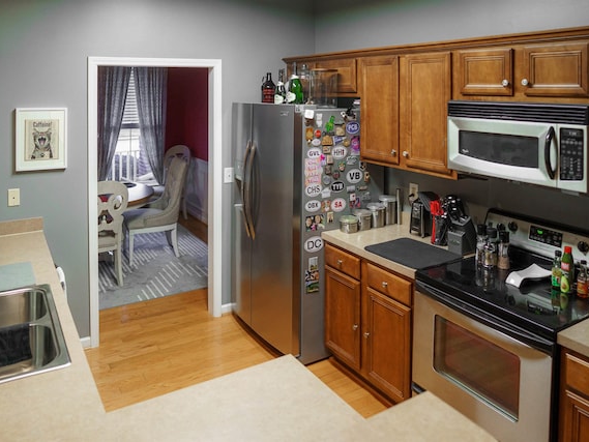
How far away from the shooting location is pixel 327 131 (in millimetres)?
3287

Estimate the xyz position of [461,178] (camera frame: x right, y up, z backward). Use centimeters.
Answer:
(90, 23, -284)

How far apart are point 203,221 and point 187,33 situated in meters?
3.67

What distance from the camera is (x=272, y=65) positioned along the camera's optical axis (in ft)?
13.7

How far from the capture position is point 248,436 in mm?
1269

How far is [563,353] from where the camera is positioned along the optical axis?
1.97 m

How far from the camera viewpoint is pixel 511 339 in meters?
2.14

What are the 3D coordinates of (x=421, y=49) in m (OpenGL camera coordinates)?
(0.68, 0.92, -2.81)

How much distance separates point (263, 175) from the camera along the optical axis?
11.8 feet

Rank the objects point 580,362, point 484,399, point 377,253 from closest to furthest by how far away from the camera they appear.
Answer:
point 580,362, point 484,399, point 377,253

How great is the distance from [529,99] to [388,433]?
5.49 ft

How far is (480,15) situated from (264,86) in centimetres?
160

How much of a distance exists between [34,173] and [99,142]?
347 centimetres

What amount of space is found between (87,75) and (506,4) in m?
2.58

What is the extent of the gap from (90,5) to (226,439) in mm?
3108

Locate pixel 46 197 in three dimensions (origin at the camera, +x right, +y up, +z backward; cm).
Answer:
(-162, 16, -343)

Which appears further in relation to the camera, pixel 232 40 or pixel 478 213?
pixel 232 40

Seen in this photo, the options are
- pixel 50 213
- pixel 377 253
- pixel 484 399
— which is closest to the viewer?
pixel 484 399

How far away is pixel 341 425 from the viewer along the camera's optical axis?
132 cm

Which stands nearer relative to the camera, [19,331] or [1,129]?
[19,331]

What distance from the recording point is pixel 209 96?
405 cm

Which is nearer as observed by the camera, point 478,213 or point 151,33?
point 478,213

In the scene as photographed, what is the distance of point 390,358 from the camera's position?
9.57 ft
